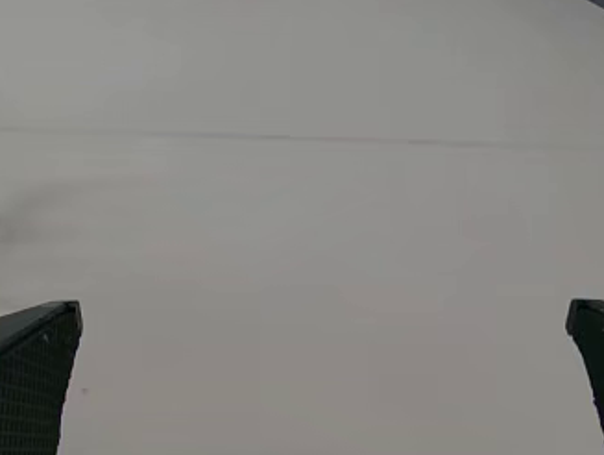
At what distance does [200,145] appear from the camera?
29.6 centimetres

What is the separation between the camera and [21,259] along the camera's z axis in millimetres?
211

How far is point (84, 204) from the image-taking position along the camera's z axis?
0.241 metres

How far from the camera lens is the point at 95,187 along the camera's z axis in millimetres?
252

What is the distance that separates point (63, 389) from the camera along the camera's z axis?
0.307ft
